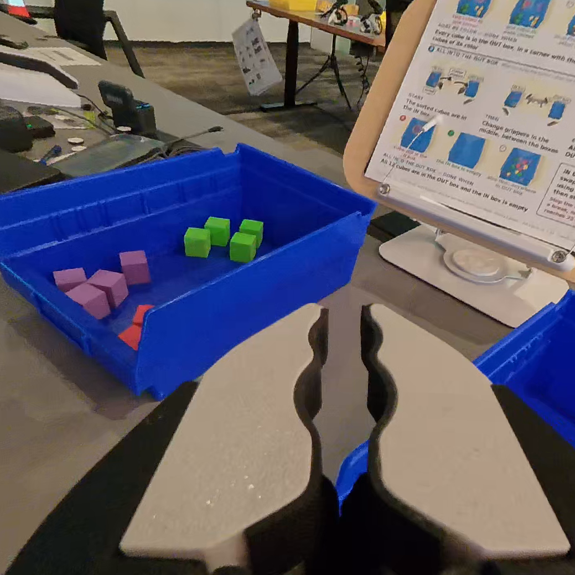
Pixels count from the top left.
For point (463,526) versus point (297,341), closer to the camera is point (463,526).
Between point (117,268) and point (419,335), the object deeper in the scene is point (117,268).
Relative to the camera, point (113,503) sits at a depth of 0.070 metres.
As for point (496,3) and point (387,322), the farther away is point (496,3).
